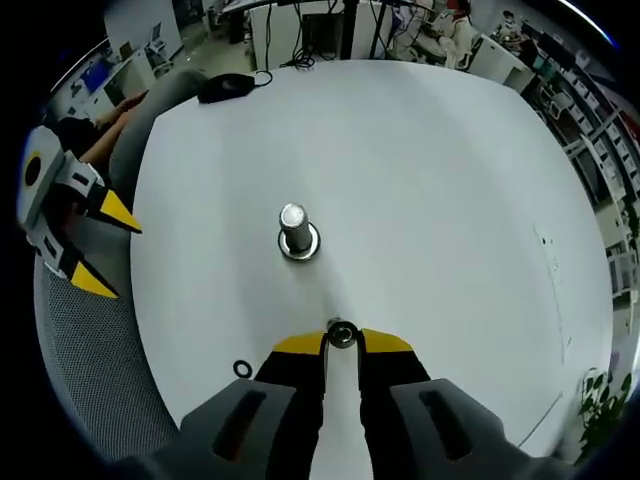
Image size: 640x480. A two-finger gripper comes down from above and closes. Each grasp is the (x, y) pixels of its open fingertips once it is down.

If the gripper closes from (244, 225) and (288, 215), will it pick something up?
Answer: No

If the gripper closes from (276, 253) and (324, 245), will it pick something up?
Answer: Yes

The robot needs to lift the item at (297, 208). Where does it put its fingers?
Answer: [[273, 241], [322, 226]]

